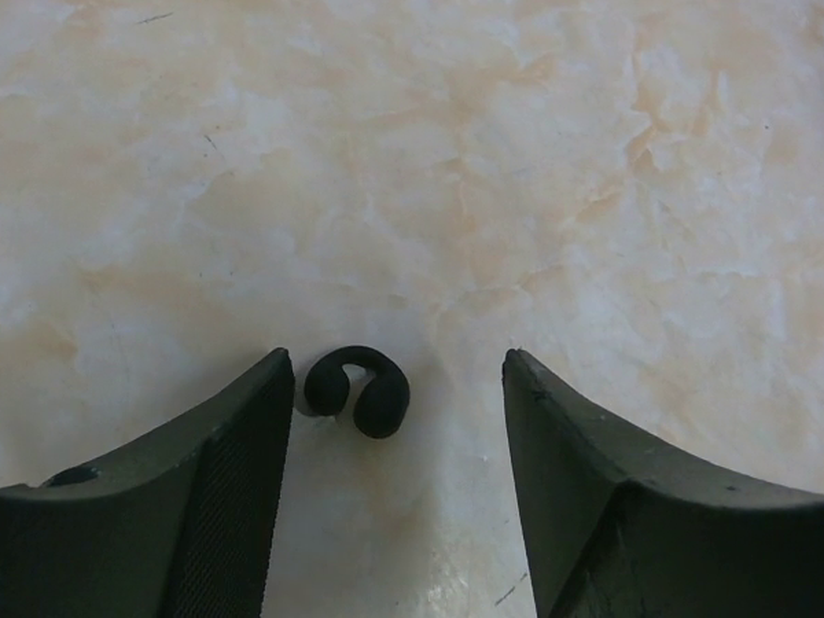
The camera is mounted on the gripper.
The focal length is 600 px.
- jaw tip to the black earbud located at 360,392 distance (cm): 1.6
